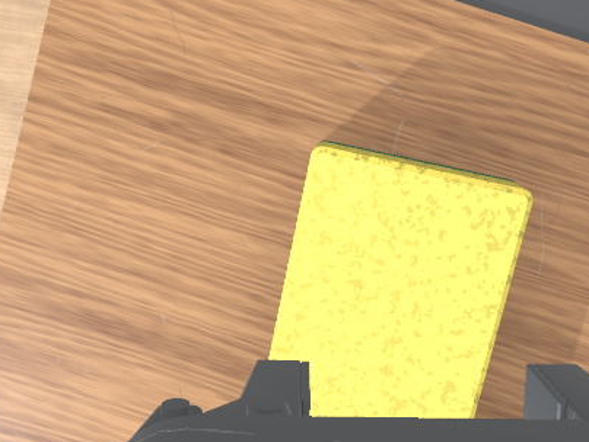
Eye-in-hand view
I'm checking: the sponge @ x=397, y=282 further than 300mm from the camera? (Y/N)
N

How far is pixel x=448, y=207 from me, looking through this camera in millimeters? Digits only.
227

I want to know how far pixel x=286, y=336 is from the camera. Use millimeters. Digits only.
240

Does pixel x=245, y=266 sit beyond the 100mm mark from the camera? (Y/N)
Y

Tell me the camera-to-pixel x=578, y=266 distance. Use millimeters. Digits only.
252

